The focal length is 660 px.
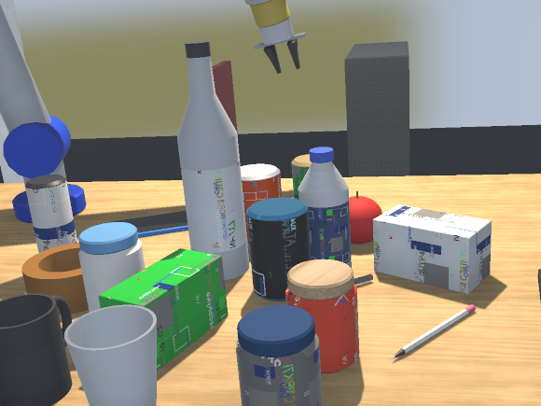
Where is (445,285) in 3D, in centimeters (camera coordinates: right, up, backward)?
(21.1, -9.9, -79.2)

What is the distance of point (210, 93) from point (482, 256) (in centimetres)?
38.5

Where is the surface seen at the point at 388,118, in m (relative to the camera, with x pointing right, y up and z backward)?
(0.369, 0.265, -2.060)

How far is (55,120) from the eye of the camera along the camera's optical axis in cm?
116.9

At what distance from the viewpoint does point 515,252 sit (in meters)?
0.877

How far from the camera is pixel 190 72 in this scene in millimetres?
806

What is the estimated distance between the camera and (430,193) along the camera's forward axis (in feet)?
3.714

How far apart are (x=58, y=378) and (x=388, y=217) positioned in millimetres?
430

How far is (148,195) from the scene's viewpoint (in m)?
1.245

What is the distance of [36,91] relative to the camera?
1.122 m

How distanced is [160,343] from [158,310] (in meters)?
0.037

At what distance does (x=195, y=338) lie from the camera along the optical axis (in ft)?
2.365

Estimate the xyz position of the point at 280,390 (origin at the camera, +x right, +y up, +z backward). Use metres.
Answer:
(0.008, -0.151, -0.533)

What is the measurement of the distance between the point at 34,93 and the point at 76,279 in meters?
0.450

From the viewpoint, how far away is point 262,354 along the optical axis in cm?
52.8

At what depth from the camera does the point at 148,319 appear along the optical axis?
23.76 inches

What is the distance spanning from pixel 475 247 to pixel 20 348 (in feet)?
1.648

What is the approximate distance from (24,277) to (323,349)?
40.2 cm
